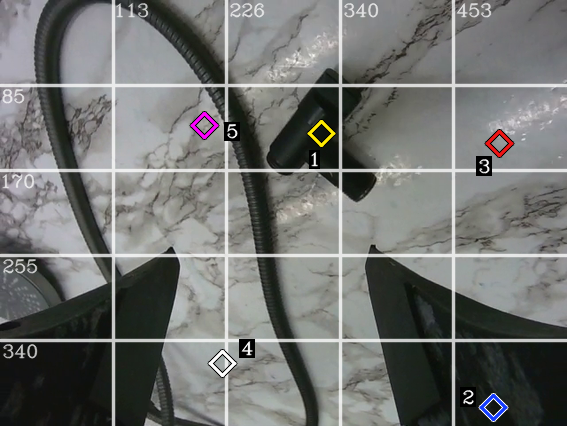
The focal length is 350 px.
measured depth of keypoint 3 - 7.3 inches.
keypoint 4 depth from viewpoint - 14.7 inches.
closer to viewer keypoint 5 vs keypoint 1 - Keypoint 1.
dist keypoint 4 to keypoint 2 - 13.8 inches.
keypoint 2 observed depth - 2.5 inches.
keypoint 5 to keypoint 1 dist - 3.5 inches.
